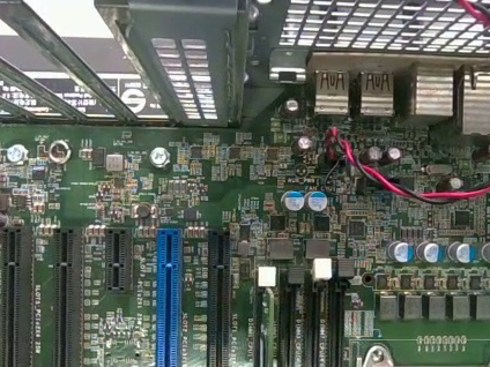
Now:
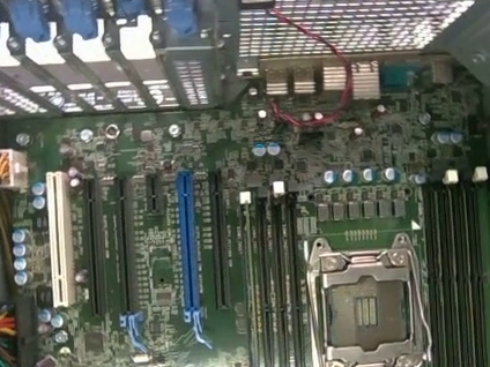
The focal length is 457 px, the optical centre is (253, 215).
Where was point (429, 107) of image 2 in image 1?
out of view
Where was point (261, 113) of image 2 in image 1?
[303, 142]
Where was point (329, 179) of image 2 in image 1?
[403, 256]
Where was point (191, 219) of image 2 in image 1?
[176, 302]
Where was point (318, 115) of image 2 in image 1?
[394, 153]
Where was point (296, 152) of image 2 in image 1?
[351, 207]
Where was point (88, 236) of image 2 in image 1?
[5, 319]
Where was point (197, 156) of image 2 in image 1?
[192, 201]
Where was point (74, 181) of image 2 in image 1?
out of view
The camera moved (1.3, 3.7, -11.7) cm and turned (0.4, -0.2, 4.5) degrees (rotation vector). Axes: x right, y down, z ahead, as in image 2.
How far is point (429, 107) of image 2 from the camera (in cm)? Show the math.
In image 1: out of view, so can't triangulate
Depth ≈ 31.9 cm
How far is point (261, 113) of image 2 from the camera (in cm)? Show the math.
In image 1: (303, 142)
Lens distortion: small
With the camera's turn undone = (303, 142) rotated by (-0.4, 0.2, -4.5) degrees = (299, 141)
Shift in x = 299 - 261 = 38 px
Pixels from centre = 299 - 253 = 46 px
Depth = (focal length * move right - pixels from centre * move ahead) / shift = (457 * 1.3 - 46 * (-11.7)) / 38 = (594.1 - (-538.2)) / 38 = 1132.3 / 38 = 29.8 cm
